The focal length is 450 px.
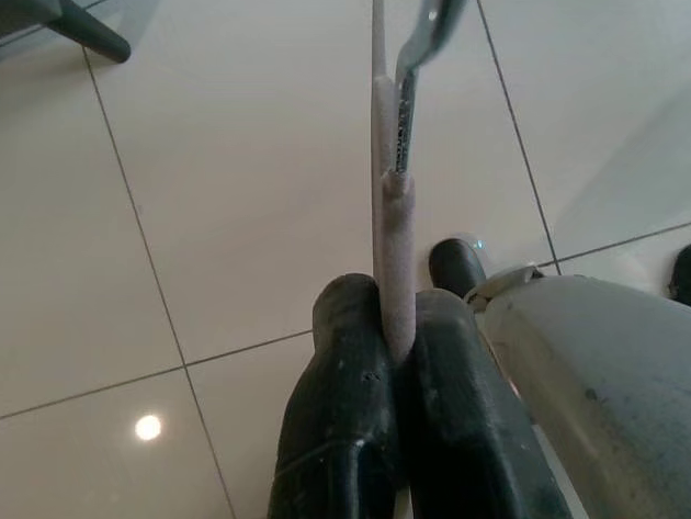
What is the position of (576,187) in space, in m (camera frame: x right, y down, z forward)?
(0.309, -0.097, 0.594)

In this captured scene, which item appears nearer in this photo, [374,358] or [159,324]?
[374,358]

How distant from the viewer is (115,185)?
2.293 feet

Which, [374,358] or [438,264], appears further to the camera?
[438,264]

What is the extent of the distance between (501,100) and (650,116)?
19.0 cm

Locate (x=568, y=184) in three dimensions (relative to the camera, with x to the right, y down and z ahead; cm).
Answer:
(29.9, -10.0, 59.5)

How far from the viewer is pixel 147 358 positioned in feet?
2.355

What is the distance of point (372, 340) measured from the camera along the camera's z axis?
7.0cm

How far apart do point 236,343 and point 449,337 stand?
66.0cm

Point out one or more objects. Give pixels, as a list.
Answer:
- hanger (388, 159)

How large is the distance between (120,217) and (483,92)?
0.572 metres

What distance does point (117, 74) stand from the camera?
67.9 centimetres

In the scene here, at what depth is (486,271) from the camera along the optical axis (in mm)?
630

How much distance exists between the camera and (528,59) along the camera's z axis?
59.3 cm

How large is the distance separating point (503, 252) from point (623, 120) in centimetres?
22.9

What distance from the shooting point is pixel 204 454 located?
2.370ft

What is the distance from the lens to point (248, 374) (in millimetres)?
695
